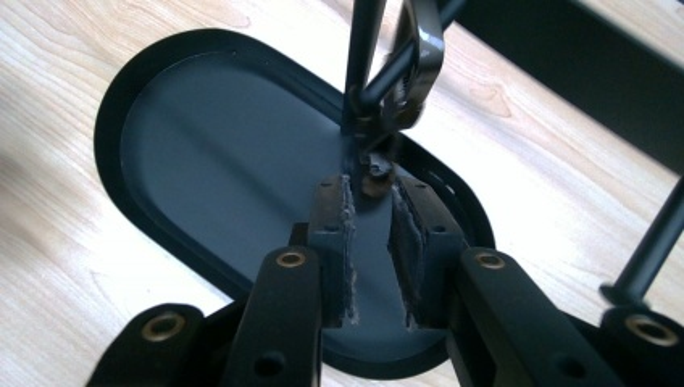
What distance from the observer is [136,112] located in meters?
0.262

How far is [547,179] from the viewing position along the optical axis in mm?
274

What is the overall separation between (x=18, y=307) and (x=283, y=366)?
0.987 ft

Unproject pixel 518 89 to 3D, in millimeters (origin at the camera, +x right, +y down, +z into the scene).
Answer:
(144, -84, 283)

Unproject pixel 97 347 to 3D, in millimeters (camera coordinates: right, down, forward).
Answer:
(-171, 108, 244)

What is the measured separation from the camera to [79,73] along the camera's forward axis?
0.268 m

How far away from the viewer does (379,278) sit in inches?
10.05

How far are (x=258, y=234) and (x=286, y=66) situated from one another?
0.131m

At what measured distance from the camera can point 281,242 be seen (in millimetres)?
256

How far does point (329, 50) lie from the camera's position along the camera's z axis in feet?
0.916

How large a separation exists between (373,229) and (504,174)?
112mm

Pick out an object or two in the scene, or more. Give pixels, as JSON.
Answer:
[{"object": "peg", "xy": [654, 242]}]

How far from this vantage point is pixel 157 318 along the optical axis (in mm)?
60

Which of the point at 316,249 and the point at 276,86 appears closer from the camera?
the point at 316,249

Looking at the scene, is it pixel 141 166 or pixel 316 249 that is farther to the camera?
pixel 141 166

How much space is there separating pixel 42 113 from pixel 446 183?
308 millimetres

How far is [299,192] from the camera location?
0.261 metres
